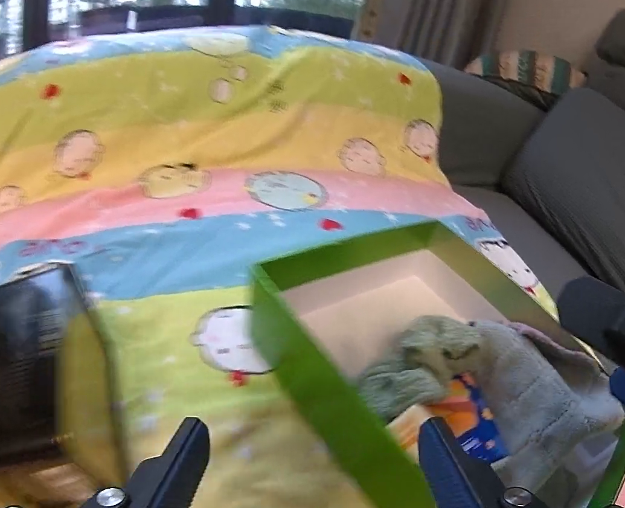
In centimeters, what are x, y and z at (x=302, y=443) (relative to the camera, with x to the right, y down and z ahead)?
(-0.7, 11.9, 21.4)

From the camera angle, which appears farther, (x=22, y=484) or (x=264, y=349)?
(x=264, y=349)

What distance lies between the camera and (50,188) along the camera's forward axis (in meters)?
0.422

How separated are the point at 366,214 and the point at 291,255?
0.224m

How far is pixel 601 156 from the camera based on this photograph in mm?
558

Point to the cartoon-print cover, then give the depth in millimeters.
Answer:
[174,202], 414 millimeters

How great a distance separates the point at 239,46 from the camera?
51.6cm

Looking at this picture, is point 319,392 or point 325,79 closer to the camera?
point 319,392

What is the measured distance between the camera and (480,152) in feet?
2.290

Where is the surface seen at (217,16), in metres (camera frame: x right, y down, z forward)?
(-0.282, -0.745, 0.953)

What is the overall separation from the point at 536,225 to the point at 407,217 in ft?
1.164

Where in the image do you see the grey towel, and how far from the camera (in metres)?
(531, 389), 0.202 metres

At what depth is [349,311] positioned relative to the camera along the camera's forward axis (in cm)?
31.4

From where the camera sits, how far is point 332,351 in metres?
0.276

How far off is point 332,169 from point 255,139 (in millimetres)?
123

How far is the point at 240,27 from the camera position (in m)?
0.574

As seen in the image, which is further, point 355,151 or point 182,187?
point 355,151

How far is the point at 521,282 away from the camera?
1.424 feet

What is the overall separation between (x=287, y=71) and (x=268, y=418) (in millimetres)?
485

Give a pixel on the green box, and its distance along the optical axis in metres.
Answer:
(337, 401), 0.184 metres
